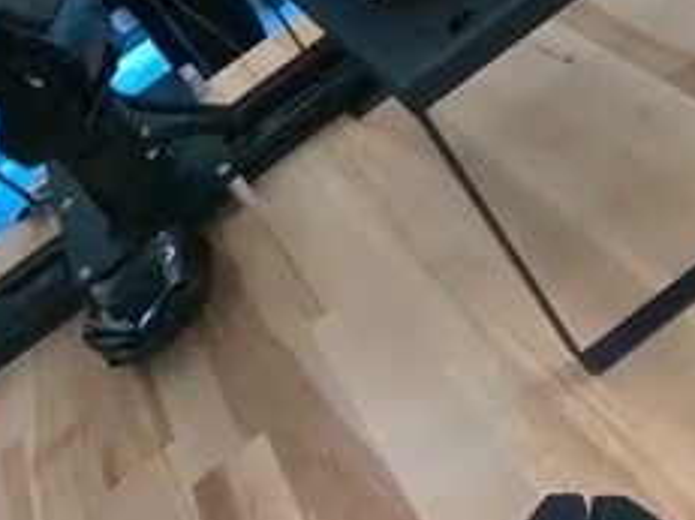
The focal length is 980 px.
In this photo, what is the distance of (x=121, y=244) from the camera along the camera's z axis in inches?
24.87

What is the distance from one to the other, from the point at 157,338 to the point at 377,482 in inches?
8.00

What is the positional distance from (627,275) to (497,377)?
7.2cm

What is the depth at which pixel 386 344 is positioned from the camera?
47.3cm

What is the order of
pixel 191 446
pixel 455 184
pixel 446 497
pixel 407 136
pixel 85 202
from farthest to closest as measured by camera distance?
1. pixel 85 202
2. pixel 407 136
3. pixel 455 184
4. pixel 191 446
5. pixel 446 497

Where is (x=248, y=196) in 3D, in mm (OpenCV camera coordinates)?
(-60, -38, 649)

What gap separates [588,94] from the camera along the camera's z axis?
52.6 cm

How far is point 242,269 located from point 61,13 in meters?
0.17

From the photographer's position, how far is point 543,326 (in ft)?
1.39

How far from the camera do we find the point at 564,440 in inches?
14.61

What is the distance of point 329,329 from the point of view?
1.659ft

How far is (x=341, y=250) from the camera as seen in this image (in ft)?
1.80

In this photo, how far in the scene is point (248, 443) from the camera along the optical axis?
0.48 metres

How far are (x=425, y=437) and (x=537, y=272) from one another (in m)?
0.10

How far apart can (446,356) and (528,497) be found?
0.10m

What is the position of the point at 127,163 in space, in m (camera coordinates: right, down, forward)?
(-0.130, -0.056, 0.634)

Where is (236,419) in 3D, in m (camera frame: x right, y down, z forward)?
(-0.053, 0.080, 0.495)

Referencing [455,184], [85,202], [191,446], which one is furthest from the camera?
[85,202]

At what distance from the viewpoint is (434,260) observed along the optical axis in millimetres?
499

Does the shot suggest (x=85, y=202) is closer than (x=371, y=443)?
No

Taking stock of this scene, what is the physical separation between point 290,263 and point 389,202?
0.07 meters

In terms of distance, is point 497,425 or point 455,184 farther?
point 455,184
